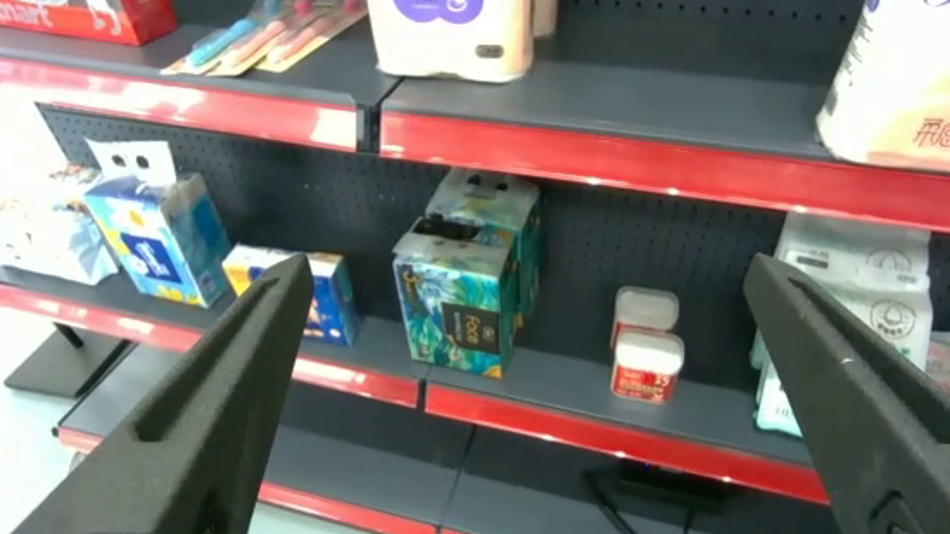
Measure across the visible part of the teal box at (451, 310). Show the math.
Real span ≈ 19.2 cm
Edges: (446, 365), (461, 224)
Apparent span = √((461 - 446)² + (365 - 224)²) = 142 px
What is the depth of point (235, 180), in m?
0.970
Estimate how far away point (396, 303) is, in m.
0.869
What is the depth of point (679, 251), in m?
0.826
